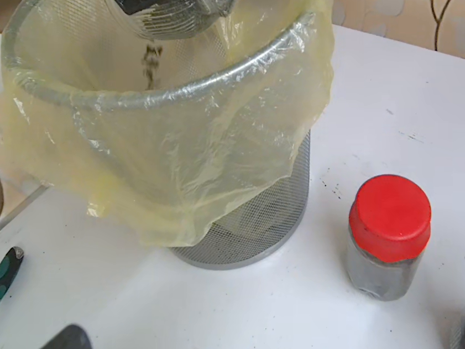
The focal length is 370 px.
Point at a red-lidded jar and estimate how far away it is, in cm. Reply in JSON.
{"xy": [391, 205], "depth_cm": 32.3}
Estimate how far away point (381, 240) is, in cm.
31.1
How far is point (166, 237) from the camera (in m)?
0.29
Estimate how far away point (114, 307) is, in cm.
42.6
